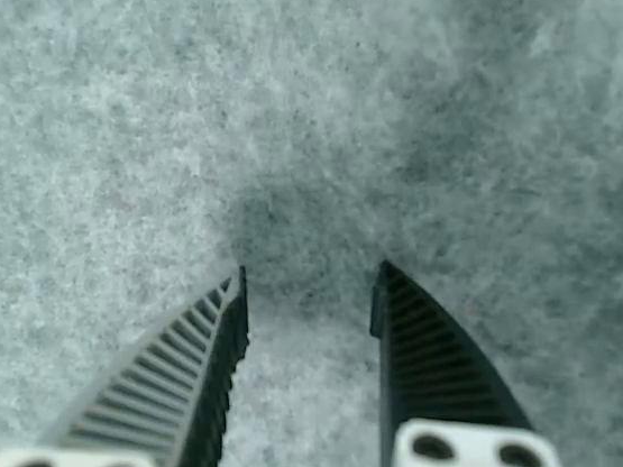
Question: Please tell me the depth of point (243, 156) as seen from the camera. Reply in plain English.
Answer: I'd say 4.6 in.

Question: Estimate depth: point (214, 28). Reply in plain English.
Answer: 4.4 in, roughly.

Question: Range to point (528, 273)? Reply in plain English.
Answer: Depth: 4.7 in.

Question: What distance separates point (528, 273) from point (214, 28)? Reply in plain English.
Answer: Looks like 3.5 in.

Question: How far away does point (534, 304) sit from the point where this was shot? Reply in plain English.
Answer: Its depth is about 4.7 in.

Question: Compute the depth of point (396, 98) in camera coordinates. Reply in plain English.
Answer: Looks like 4.4 in.

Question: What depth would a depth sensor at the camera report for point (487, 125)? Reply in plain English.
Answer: 4.4 in, roughly.

